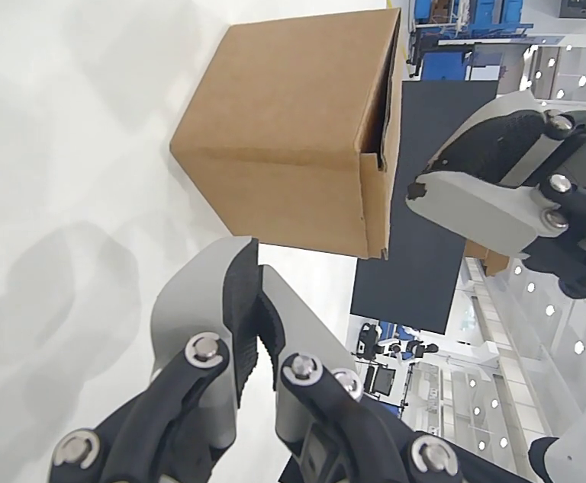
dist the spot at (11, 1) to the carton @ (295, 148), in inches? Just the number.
3.8
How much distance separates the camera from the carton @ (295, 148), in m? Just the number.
0.141
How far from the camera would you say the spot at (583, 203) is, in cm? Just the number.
13.9
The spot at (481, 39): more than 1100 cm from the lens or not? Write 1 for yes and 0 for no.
0
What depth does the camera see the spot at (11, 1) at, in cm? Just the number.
9.1
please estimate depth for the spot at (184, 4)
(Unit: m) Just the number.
0.158
